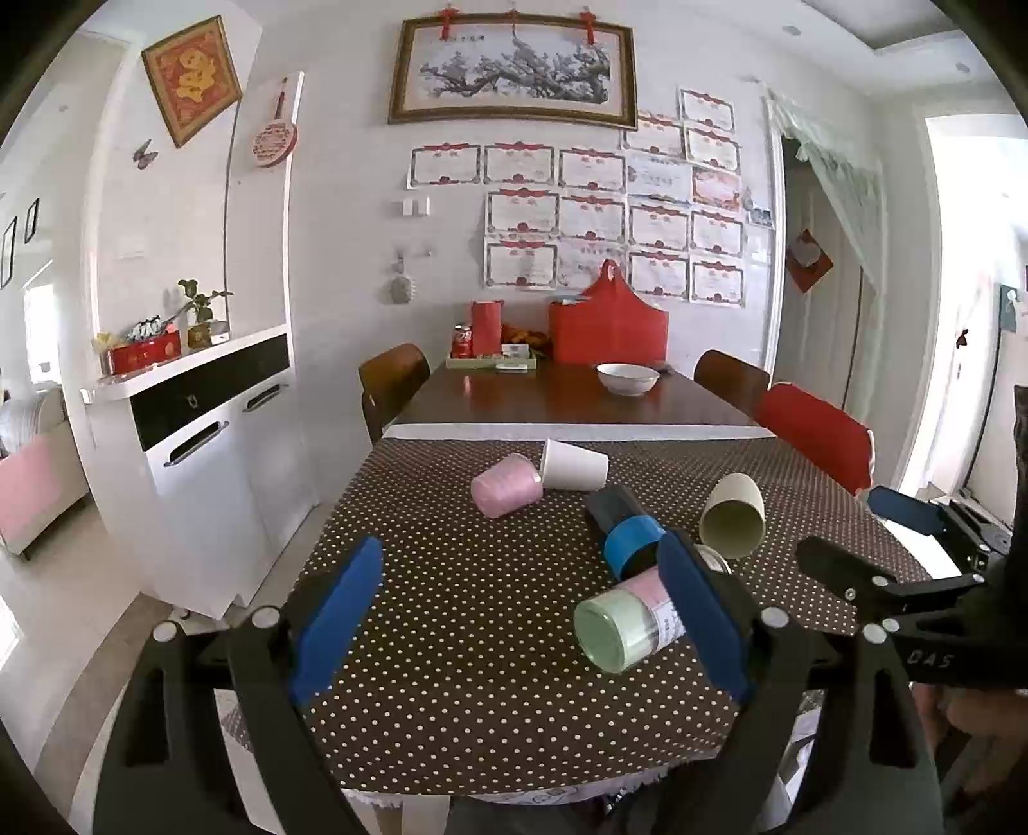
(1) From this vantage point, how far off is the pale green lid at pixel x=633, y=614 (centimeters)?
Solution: Maybe 26.4 centimeters.
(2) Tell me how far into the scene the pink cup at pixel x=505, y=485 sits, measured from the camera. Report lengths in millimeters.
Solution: I'd estimate 475 millimeters.
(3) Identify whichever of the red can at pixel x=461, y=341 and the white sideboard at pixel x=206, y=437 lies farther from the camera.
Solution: The red can is the more distant one.
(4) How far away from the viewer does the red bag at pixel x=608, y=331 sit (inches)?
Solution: The camera is 51.9 inches from the red bag at pixel x=608, y=331.
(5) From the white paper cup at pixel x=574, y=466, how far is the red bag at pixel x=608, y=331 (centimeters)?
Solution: Roughly 91.2 centimeters in a straight line.
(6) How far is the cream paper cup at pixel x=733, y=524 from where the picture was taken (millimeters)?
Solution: It's about 427 millimeters away.
